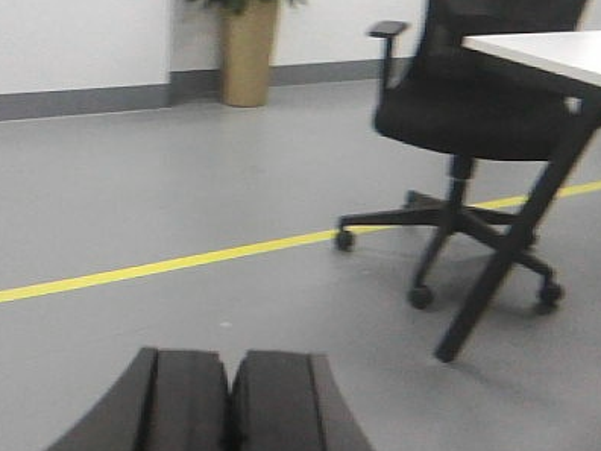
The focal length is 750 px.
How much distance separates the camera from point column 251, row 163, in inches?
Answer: 115.3 in, roughly.
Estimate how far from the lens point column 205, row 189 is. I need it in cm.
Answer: That's 263.7 cm.
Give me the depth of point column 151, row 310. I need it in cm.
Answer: Point column 151, row 310 sits about 183.4 cm away.
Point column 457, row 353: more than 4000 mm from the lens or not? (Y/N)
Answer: N
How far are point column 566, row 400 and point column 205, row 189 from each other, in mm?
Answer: About 1396 mm apart.
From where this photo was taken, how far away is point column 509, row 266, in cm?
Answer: Somewhere near 163.1 cm.
